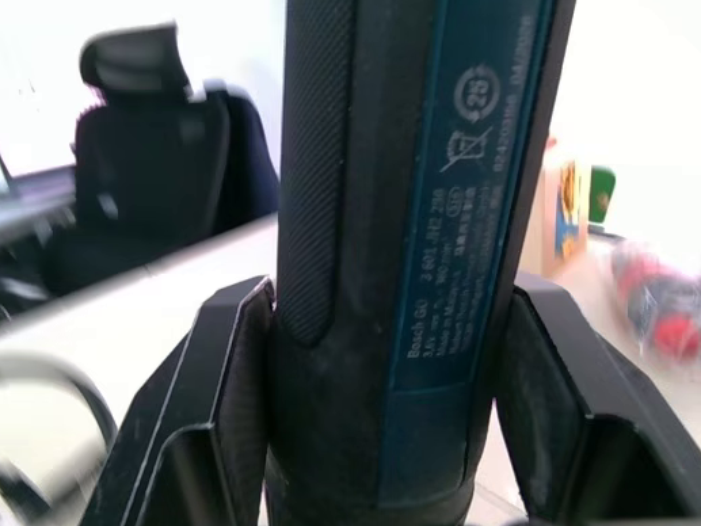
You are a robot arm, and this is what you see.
Input: How far away from the viewer does the screwdriver at x=416, y=206 sit?
Output: 6.1 centimeters
Input: What's the distance from my viewpoint to the point at x=270, y=416?
Output: 8.3 centimeters
Input: What depth would a depth sensor at the camera report for the point at x=461, y=388?
Output: 7.5 centimeters
Input: Identify whichever of the point at x=286, y=511 and the point at x=487, y=144 lies farther from the camera.
Output: the point at x=286, y=511
Input: how far away is the point at x=435, y=519 from the camera in this shot
Output: 8.6 centimeters
